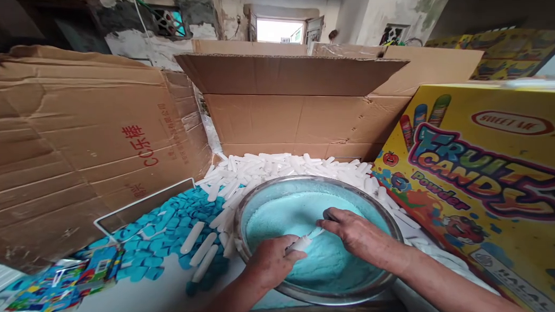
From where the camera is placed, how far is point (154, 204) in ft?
1.596

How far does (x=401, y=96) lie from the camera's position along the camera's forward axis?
500mm

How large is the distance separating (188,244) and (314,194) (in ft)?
1.239

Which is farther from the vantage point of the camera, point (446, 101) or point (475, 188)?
point (446, 101)

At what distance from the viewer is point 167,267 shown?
1.238 feet

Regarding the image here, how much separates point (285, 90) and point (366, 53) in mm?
247

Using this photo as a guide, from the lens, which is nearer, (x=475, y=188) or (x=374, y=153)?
(x=475, y=188)

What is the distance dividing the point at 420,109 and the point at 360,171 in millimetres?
347

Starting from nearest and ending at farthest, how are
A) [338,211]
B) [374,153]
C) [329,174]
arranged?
[338,211] < [329,174] < [374,153]

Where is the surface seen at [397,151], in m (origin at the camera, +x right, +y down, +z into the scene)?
(0.404, -0.021, 0.565)

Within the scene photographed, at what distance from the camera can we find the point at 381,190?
0.617 metres

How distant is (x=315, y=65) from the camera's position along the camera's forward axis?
0.355m

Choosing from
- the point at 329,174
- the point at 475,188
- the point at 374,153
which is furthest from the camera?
the point at 374,153

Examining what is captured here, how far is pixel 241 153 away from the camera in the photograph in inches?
26.94

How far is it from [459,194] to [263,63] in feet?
1.943

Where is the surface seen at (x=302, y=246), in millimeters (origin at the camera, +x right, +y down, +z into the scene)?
(46, 223, 315)

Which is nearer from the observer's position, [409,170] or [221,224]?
[221,224]

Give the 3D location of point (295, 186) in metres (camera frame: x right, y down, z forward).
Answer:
(0.065, 0.148, 0.623)

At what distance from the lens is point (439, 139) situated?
1.410 ft

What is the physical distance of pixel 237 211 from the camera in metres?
0.412

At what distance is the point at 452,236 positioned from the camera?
416 mm

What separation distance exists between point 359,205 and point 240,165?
1.412ft

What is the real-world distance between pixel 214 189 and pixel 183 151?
18.6 cm
